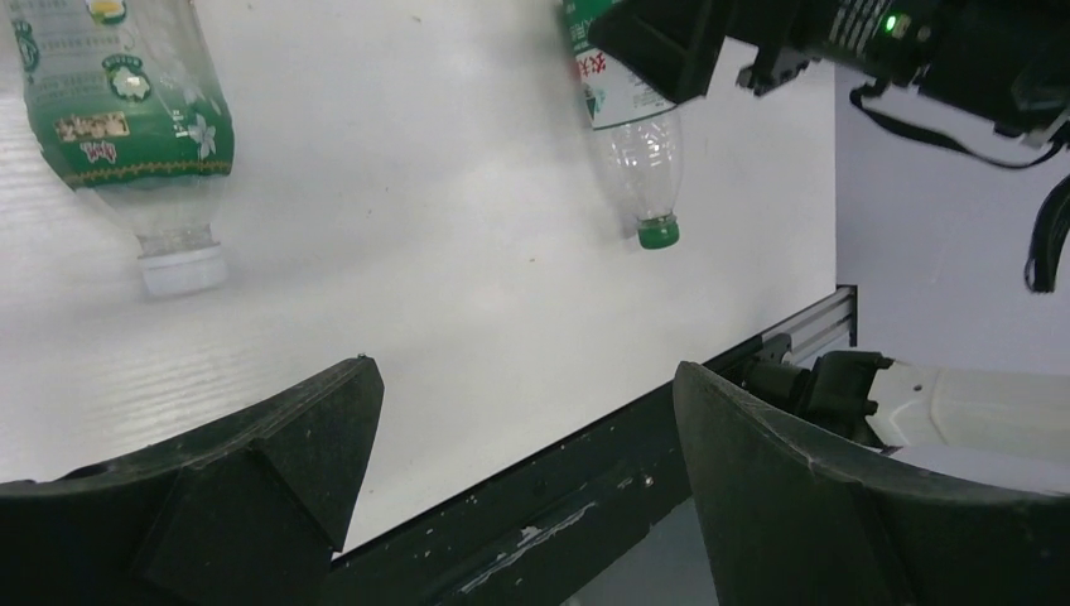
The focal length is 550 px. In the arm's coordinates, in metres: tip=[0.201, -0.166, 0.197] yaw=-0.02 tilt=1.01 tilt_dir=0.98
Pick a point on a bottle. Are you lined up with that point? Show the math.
Bottle: pixel (131, 123)
Spot straight below the gripper: (304, 314)
Offset right in the image ≈ -0.076 m
Offset up in the image ≈ 0.078 m
Image right, in the arm's axes = (cos(yaw), sin(yaw)) = (cos(-0.02), sin(-0.02)) = (1.000, -0.020)
Image up, in the arm's axes = (-sin(yaw), cos(yaw)) = (0.020, 1.000)
Move = offset right * image right + offset up * image up = -0.076 * (1.000, -0.020) + 0.078 * (0.020, 1.000) = (-0.074, 0.080) m
Goal = tip + move = (0.201, -0.166) + (-0.074, 0.080) = (0.127, -0.086) m
Length of the move = sqrt((-0.074)^2 + 0.080^2) = 0.109 m
Lined up (within 0.02 m)? 0.109 >= 0.02, so no
